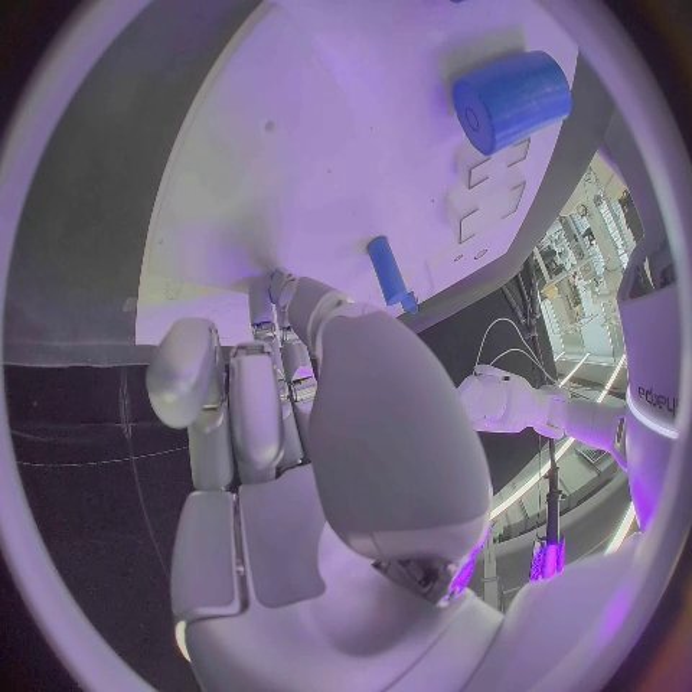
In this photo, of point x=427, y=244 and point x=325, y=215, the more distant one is point x=427, y=244.
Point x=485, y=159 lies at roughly 0.080 metres from the camera.
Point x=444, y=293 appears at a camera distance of 0.370 metres.
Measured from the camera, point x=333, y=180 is 0.089 metres away.
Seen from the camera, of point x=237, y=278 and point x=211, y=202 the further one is point x=237, y=278.
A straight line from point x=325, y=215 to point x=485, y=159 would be 0.111 metres long.
